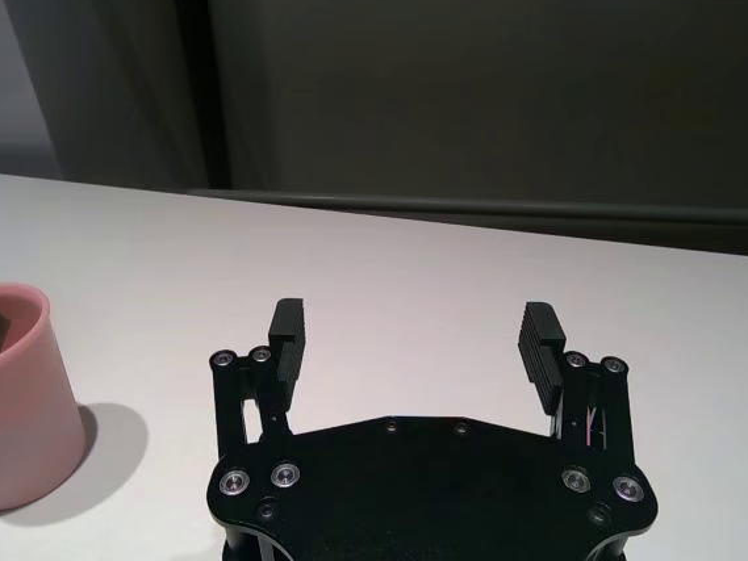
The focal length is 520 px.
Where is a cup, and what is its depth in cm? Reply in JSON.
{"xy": [21, 439], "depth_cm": 22.1}
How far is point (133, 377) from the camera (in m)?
0.306
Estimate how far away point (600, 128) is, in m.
0.888
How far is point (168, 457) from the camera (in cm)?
25.8
